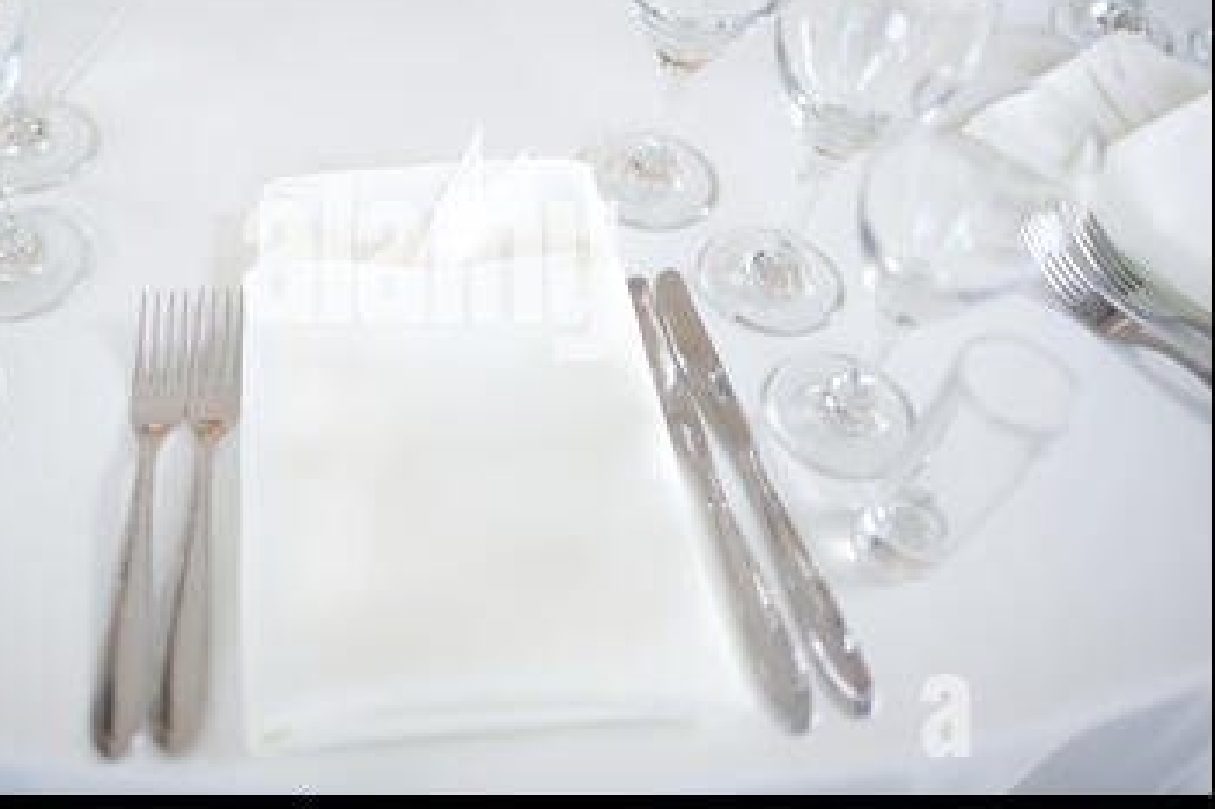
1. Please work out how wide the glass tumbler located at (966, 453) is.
approx. 1.6 inches
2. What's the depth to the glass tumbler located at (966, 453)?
approx. 22.3 inches
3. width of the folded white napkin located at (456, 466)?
approx. 6.2 inches
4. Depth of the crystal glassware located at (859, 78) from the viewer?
approx. 23.8 inches
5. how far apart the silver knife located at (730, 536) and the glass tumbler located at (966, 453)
approx. 4.0 inches
